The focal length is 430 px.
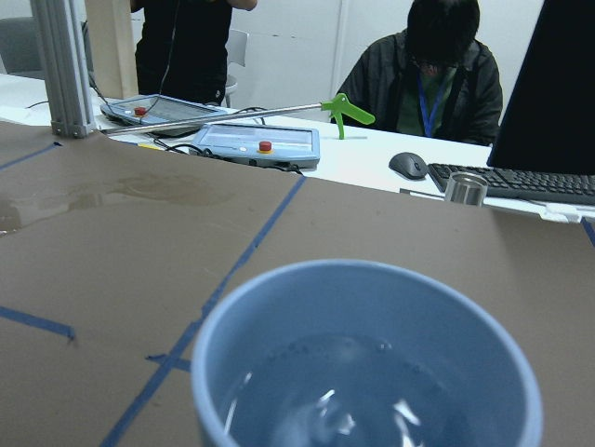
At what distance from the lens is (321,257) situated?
468 mm

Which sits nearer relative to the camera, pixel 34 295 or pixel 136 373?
pixel 136 373

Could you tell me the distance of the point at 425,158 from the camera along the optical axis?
1097 mm

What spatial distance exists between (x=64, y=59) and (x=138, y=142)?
370 mm

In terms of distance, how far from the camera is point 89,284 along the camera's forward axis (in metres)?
0.395

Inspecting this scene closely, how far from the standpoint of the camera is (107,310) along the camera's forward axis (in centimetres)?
36.7

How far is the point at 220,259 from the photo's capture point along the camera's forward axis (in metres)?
0.450

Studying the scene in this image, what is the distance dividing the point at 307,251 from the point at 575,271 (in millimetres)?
305

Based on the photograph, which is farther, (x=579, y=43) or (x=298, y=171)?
(x=298, y=171)

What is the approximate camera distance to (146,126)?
1016 mm

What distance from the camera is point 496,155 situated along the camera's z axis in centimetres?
65.3

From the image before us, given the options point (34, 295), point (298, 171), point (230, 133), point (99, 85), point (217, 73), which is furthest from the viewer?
point (217, 73)

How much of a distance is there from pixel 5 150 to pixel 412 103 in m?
1.140

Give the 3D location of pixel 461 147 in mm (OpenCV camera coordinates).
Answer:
(455, -208, 1201)

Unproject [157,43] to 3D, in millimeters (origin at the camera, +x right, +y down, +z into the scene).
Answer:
(-537, -680, 1636)

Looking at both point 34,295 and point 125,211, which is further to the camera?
point 125,211

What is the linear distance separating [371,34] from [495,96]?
108.8 centimetres

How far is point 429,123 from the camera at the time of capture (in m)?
1.414

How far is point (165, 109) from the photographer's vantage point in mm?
1179

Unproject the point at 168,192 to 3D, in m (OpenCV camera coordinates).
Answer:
(-0.174, -0.040, 0.577)

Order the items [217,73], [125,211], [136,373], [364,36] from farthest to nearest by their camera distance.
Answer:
[364,36] → [217,73] → [125,211] → [136,373]

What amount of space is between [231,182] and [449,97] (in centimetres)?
101.2

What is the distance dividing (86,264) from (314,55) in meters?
2.215
